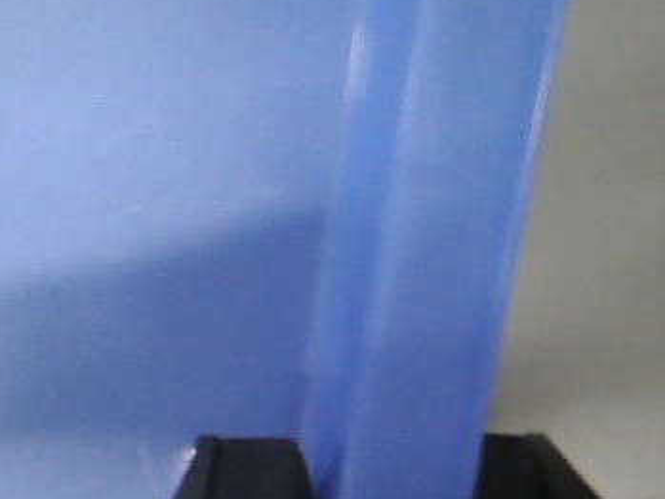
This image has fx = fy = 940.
Range to the point at (296, 475), in centimetres?
9.9 cm
Range to the point at (96, 408), in centimetres?
15.3 cm
Range to the point at (39, 149), in centimetres?
14.6 cm
